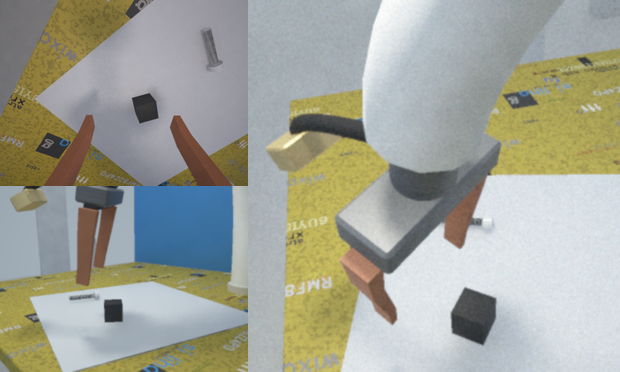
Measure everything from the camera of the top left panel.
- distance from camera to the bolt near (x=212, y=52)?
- around 21.0 cm
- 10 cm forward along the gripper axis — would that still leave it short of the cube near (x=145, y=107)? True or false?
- false
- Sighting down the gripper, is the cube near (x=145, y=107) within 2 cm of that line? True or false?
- false
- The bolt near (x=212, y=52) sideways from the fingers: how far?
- right 14.1 cm
